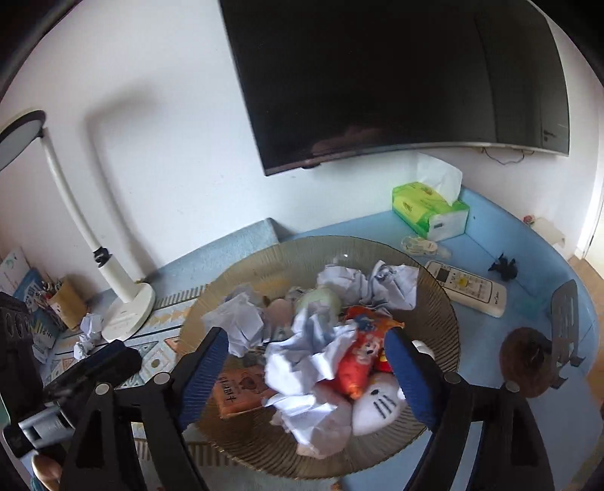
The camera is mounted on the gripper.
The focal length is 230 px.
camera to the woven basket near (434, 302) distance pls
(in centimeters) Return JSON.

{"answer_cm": 19.5}

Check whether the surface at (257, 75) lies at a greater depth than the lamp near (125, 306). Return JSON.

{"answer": false}

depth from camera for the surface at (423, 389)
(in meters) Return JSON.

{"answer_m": 0.065}

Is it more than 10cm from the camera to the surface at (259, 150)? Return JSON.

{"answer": true}

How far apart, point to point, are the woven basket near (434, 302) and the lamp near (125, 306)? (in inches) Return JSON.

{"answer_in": 19.9}

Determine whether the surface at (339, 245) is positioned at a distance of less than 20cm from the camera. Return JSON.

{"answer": false}

